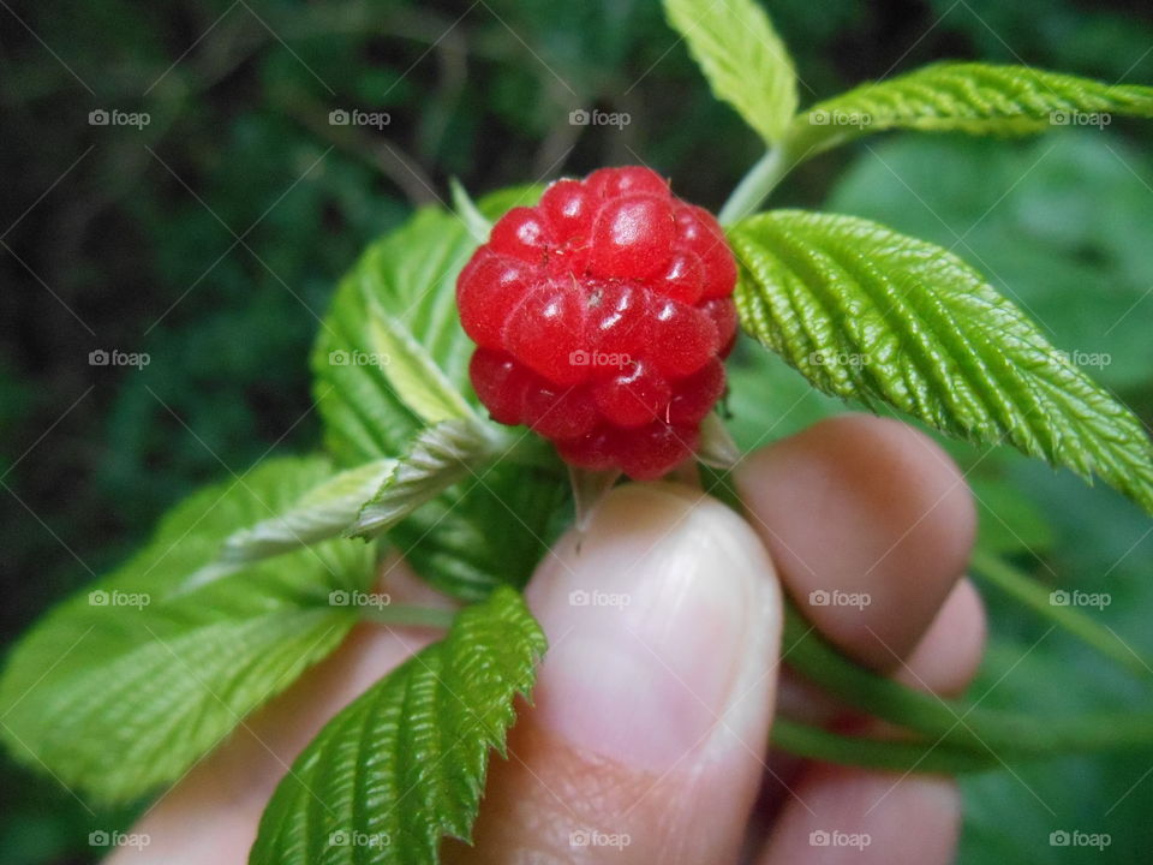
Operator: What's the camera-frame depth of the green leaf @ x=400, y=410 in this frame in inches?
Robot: About 3.2 inches
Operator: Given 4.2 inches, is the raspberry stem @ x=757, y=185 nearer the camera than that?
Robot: Yep
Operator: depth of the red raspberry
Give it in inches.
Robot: About 2.5 inches
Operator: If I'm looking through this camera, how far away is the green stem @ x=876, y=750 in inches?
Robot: About 3.3 inches
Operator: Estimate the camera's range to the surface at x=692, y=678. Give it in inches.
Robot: About 2.8 inches
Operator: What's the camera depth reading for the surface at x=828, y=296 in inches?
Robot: About 2.5 inches
